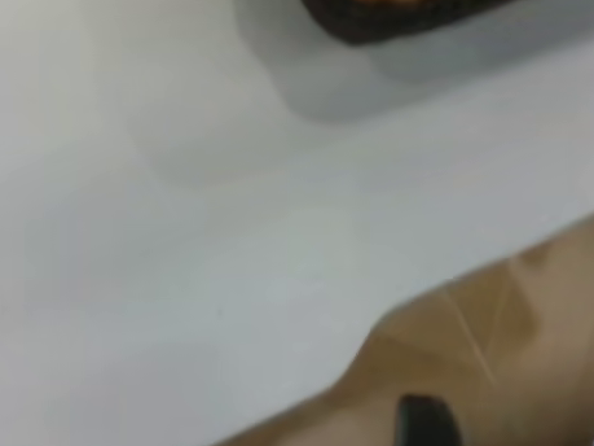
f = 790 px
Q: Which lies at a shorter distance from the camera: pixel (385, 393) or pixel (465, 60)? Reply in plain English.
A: Pixel (465, 60) sits closer.
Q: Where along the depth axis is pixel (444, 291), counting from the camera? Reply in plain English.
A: About 0.465 meters.
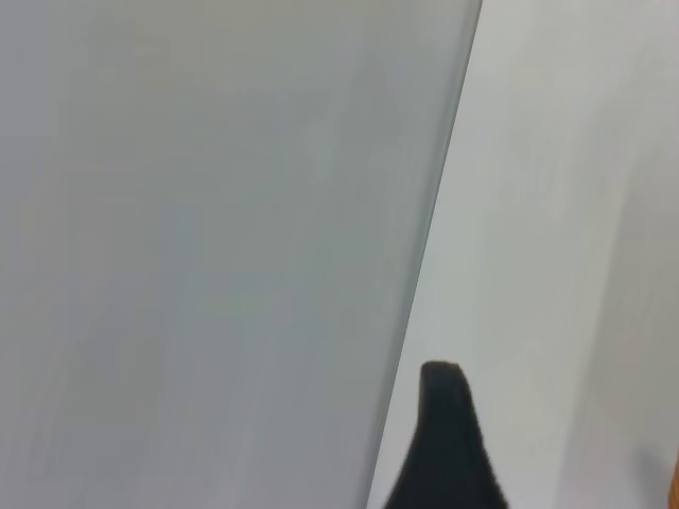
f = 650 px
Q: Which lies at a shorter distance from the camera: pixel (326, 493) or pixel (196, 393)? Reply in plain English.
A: Pixel (196, 393) sits closer.
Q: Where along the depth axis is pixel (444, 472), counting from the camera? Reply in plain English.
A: About 0.088 meters.
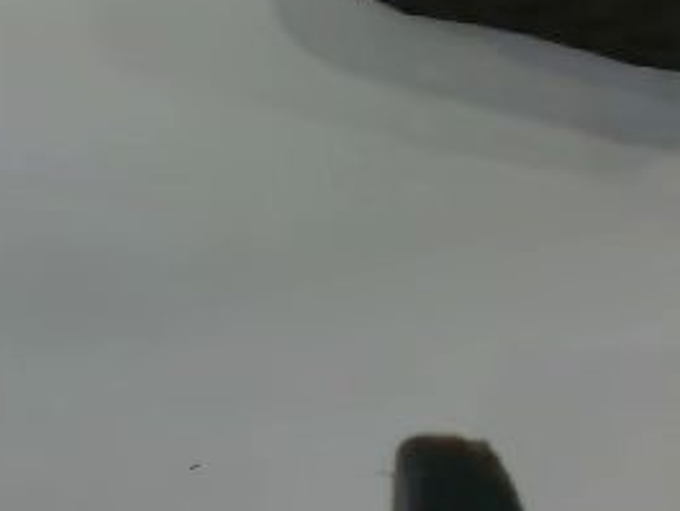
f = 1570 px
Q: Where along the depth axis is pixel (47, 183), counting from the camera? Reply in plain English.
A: About 0.508 meters.
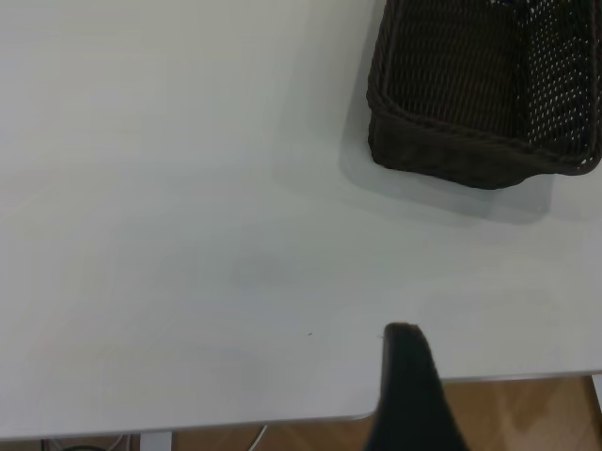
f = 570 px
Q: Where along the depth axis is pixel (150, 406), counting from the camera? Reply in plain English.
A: About 0.444 meters.
